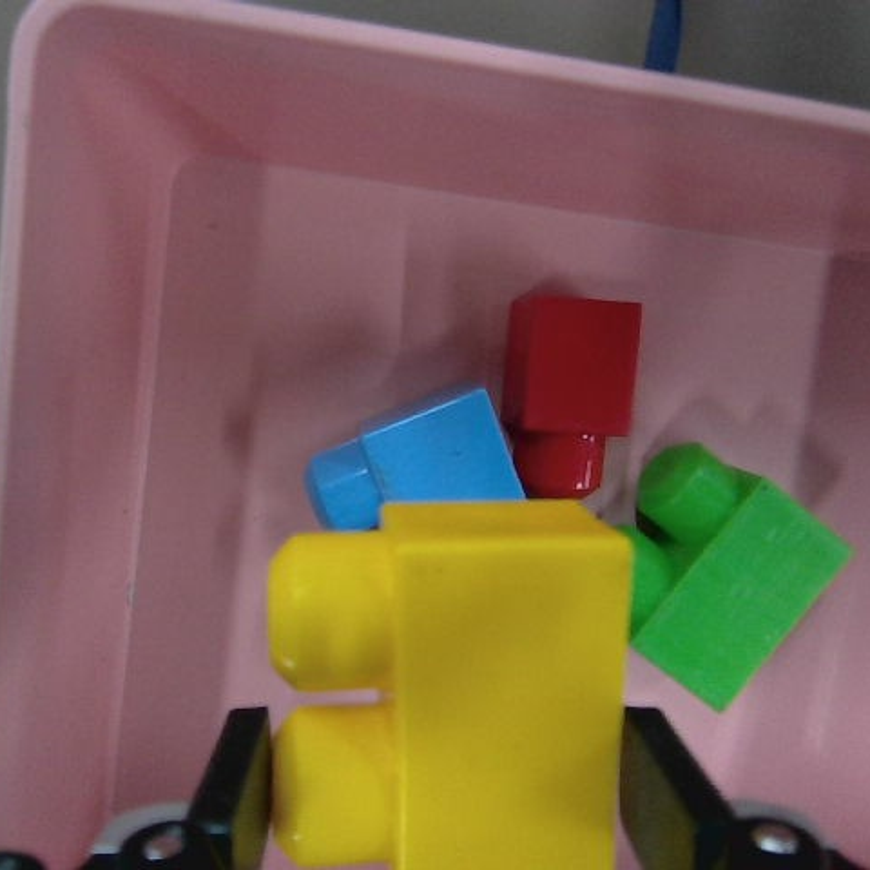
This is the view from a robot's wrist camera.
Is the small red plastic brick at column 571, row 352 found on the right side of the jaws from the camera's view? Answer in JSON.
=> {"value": true}
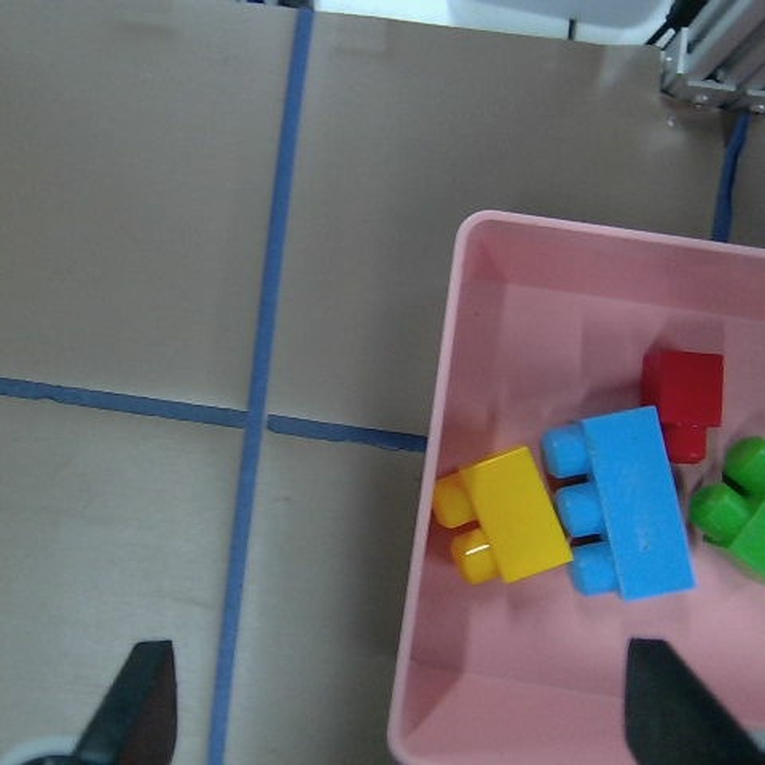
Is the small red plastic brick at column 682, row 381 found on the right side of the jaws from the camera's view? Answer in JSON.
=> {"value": true}
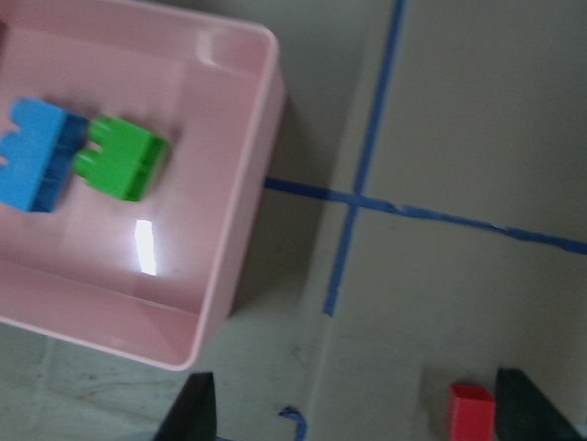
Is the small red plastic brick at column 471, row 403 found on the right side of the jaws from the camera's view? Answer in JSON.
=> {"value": true}
